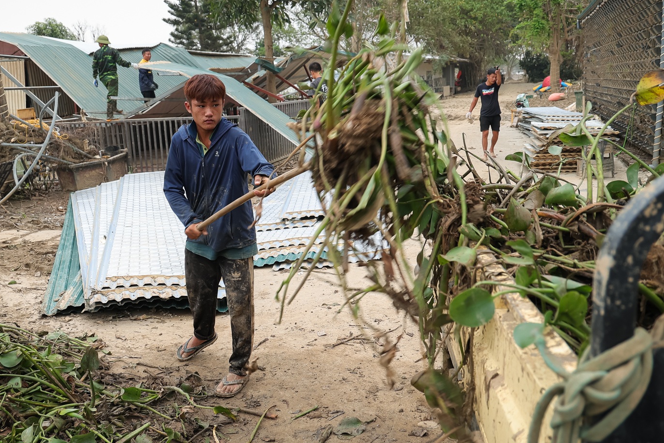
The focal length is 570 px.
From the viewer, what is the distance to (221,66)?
20.6 metres

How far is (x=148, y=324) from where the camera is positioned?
14.1ft

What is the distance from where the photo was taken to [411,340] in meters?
4.07

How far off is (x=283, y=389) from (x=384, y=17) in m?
2.26

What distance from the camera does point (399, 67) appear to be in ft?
5.95

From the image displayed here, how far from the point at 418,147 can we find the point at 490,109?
8.46 meters

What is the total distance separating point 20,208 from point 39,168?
96 cm

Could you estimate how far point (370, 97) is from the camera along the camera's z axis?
1.76 meters

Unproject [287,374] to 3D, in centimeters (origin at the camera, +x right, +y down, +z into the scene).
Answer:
(-28, 94, 351)

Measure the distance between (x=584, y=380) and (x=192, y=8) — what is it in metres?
44.3

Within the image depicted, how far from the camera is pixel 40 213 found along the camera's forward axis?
28.6 feet

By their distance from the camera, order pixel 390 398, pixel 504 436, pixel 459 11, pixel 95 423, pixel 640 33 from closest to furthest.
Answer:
pixel 504 436 < pixel 95 423 < pixel 390 398 < pixel 640 33 < pixel 459 11

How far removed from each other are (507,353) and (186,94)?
7.50 feet

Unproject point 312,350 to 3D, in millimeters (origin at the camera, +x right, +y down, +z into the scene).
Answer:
(-132, 863, 3853)

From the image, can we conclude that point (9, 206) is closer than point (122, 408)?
No

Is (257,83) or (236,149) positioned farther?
(257,83)

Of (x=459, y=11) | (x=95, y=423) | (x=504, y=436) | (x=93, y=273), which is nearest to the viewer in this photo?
(x=504, y=436)

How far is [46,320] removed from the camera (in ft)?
14.2

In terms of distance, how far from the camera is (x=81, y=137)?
32.7 ft

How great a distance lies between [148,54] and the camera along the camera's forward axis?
44.7 feet

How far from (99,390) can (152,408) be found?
0.29 meters

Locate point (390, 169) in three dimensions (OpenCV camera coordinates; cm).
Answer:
(17, -16, 177)

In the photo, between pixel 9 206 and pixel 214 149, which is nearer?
pixel 214 149
